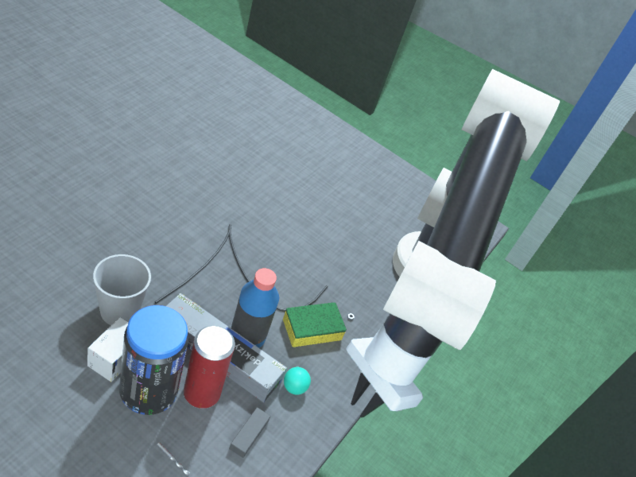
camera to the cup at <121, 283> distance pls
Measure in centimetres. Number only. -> 107.8
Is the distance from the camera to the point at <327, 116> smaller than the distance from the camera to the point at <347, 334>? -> Nope.
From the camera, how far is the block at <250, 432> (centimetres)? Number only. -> 98.5
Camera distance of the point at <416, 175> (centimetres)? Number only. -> 147.6
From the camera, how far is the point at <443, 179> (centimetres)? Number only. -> 115.4
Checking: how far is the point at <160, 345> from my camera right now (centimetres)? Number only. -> 88.3
